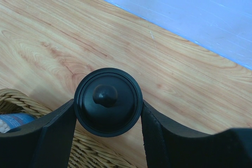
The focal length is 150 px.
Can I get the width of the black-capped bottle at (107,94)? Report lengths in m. about 0.061m
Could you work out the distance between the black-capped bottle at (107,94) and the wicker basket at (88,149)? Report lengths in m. about 0.107m
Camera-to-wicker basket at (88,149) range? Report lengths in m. about 0.176m
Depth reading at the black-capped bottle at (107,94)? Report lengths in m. about 0.099m
